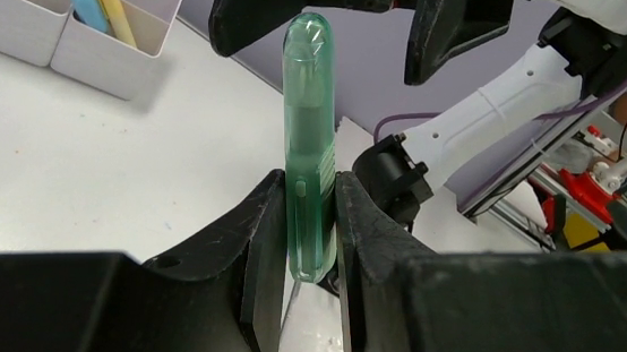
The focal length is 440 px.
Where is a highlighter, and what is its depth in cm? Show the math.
Position in the image: (309, 37)
Edges: (286, 148), (334, 148)
Size in the image = 334 - 286 = 48 px
Real size ≈ 1.4 cm
Distance from the camera = focal length · real size / size in the image = 440 · 1.4 / 48 = 12.8 cm
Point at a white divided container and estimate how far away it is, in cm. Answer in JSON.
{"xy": [91, 56], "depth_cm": 46.6}
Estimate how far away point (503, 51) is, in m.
0.734
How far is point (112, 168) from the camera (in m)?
0.432
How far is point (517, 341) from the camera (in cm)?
3.0
